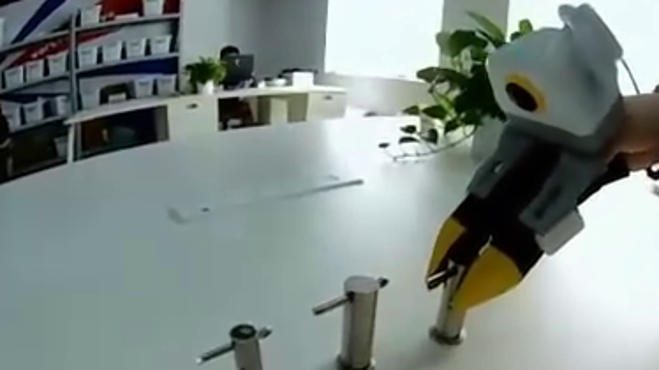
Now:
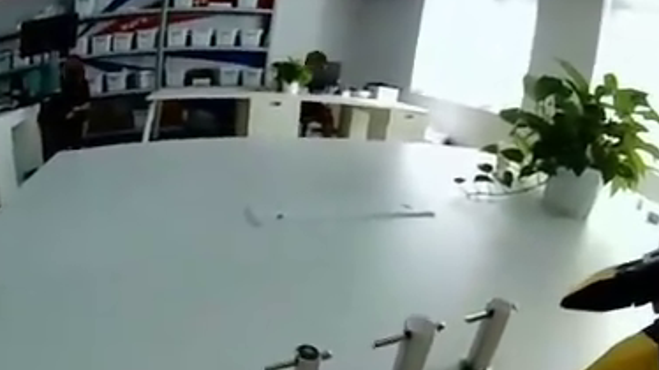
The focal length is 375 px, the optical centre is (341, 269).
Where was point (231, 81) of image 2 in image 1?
[146, 92]
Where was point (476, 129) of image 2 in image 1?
[397, 99]
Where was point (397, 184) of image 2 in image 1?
[322, 158]
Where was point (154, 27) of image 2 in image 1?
[64, 50]
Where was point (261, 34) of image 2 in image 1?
[170, 39]
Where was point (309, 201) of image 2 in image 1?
[234, 190]
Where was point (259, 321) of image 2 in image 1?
[198, 315]
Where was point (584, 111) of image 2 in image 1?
hidden
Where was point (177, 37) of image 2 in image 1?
[87, 57]
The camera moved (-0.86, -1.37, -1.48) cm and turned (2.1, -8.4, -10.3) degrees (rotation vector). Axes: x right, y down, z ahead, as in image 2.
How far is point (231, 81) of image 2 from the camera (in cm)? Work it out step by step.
In image 1: (146, 92)
Lens distortion: too large to triangulate
Depth ≈ 439.8 cm
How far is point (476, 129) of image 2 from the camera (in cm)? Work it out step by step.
In image 1: (397, 99)
Lens distortion: too large to triangulate
Depth ≈ 330.8 cm
